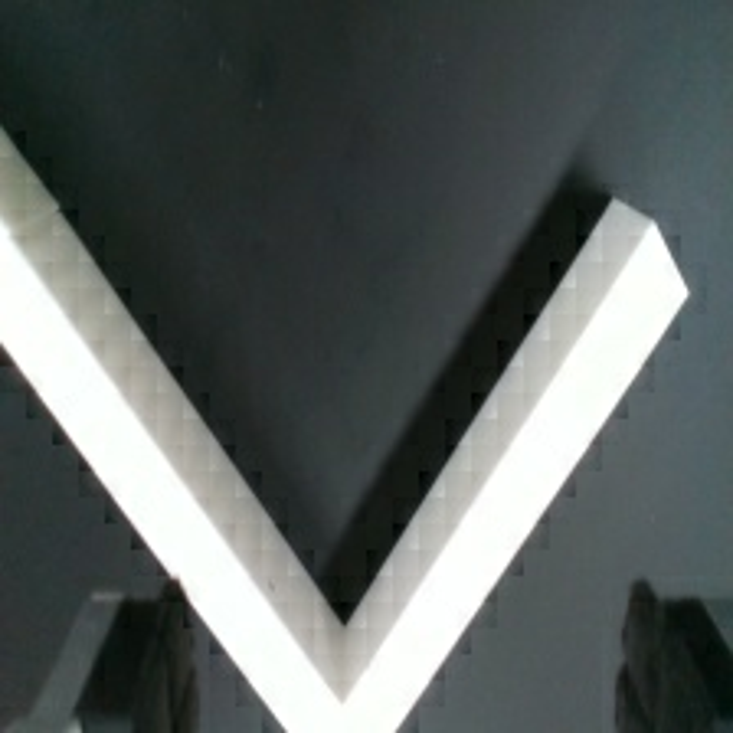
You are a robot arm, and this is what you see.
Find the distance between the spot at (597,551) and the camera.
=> 23.1 cm
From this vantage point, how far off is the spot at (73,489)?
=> 21.5 cm
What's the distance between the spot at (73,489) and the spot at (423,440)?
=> 14.6 cm
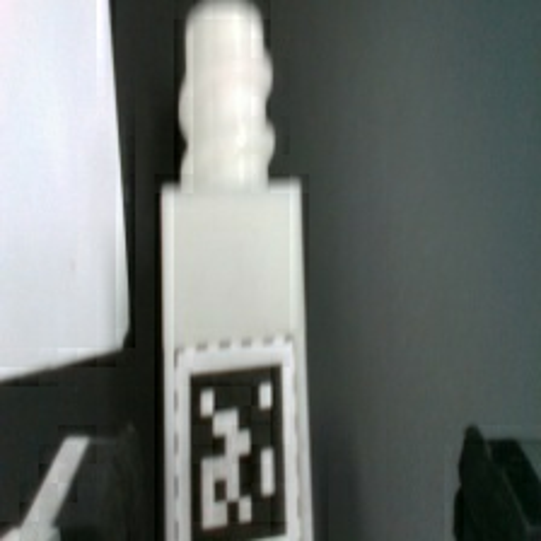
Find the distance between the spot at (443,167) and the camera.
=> 12.6 cm
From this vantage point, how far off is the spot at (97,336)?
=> 10.5 cm
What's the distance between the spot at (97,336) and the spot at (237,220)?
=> 4.9 cm
